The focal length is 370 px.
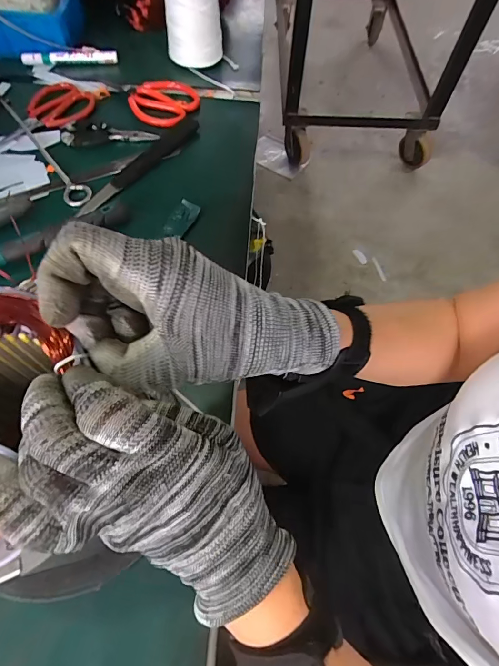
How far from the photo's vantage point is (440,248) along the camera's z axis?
1.390 meters

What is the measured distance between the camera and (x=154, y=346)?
0.586 ft

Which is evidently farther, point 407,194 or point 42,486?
point 407,194

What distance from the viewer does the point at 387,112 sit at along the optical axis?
1894 mm

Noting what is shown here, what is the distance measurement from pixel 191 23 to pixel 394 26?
1.874 m

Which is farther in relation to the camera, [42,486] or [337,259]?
[337,259]

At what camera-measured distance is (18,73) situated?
0.566 metres

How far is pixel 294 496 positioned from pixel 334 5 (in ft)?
8.647

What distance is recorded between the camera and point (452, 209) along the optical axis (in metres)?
1.572

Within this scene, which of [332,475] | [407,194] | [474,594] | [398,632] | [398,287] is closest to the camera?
[474,594]

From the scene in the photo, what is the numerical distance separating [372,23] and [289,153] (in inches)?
42.81

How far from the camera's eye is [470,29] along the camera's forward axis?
1.141 metres

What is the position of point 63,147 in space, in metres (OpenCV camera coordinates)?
(-0.247, -0.246, 0.491)

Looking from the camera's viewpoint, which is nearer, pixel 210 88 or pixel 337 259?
pixel 210 88

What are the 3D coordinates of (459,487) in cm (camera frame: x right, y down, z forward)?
(13.5, 9.9, 23.8)

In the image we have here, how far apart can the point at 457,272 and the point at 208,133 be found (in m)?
1.181

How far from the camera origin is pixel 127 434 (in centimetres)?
14.6

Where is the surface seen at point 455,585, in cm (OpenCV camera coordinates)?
(13.2, 16.2, 23.7)

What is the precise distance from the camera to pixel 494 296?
0.963ft

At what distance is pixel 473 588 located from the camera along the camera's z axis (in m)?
0.214

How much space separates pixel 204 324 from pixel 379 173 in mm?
1565

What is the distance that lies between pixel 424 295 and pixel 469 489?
1261mm

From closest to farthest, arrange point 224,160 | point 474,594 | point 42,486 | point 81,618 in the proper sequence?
point 42,486, point 474,594, point 81,618, point 224,160
